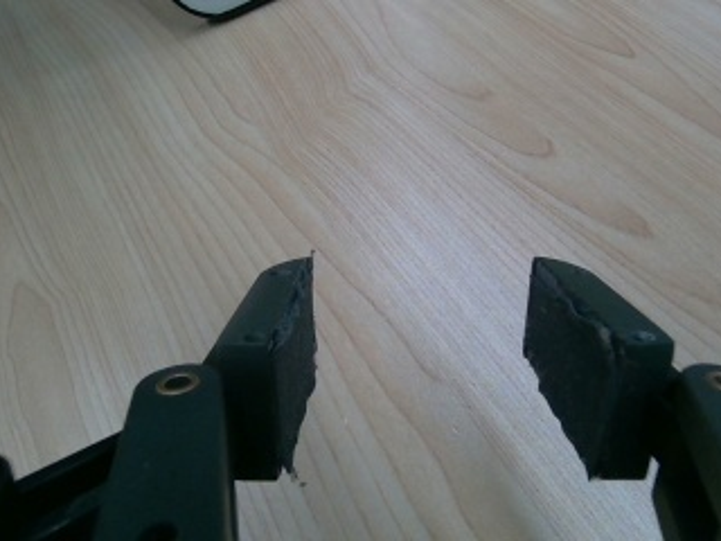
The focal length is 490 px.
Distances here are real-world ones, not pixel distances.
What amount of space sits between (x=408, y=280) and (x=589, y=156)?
3.51 inches

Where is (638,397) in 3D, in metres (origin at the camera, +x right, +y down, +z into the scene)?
(0.040, 0.018, 0.069)

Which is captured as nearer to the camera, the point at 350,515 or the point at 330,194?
the point at 350,515

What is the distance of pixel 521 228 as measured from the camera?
18.5 cm

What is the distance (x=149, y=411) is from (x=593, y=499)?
0.133 meters

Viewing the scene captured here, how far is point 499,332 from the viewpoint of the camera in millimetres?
169

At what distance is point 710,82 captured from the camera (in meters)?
0.196

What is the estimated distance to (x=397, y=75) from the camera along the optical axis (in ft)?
0.774

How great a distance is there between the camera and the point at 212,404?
0.063 metres

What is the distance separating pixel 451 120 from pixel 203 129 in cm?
12.3

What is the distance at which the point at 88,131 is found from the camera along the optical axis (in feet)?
0.876

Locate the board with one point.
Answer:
[215, 7]

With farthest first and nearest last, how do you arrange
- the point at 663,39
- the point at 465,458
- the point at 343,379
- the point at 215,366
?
the point at 663,39, the point at 343,379, the point at 465,458, the point at 215,366

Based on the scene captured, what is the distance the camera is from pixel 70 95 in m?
0.285

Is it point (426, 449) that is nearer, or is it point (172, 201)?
point (426, 449)

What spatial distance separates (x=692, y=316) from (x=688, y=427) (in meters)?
0.118

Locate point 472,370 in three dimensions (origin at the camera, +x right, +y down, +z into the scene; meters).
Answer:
(0.038, 0.034, 0.165)

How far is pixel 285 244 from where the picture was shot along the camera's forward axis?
0.677ft
